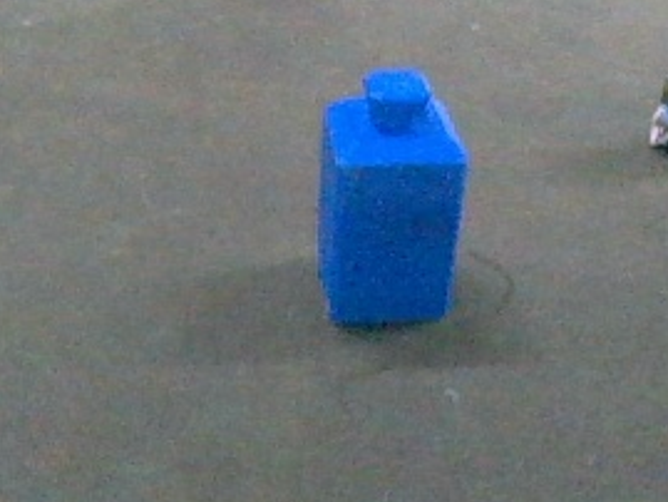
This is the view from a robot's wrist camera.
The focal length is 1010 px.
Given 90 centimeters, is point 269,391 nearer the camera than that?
yep
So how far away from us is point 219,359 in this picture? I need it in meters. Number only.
0.368
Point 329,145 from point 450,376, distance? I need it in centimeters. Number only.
9.4
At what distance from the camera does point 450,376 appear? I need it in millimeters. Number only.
365
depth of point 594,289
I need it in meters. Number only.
0.412
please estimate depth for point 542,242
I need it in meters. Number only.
0.438
